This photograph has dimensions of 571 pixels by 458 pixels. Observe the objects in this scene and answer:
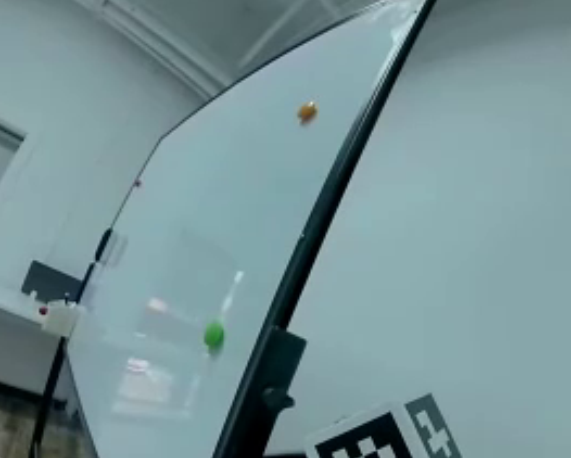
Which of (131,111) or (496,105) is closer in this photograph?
(496,105)

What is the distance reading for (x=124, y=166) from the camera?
2648 millimetres

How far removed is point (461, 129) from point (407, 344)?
3.082ft

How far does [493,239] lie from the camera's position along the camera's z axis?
885 millimetres

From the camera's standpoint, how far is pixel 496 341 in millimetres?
699

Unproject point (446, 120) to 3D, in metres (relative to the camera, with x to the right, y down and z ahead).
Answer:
(0.684, -0.514, 1.388)

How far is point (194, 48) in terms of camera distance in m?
2.69

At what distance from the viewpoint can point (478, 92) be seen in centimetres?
134.3

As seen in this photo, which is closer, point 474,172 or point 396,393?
point 396,393

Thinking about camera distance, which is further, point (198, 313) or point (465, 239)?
point (465, 239)

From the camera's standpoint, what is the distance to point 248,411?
239 millimetres

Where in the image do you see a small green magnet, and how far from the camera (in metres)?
(213, 337), 0.327 metres

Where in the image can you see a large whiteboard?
(185, 231)

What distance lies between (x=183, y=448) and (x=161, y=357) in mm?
145

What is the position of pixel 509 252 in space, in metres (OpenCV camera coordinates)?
(0.635, 0.035, 0.820)

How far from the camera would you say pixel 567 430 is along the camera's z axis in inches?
17.50

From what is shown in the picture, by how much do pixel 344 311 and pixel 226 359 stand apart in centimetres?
95.2

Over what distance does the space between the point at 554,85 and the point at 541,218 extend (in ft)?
2.11

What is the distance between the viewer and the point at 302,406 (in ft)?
3.50
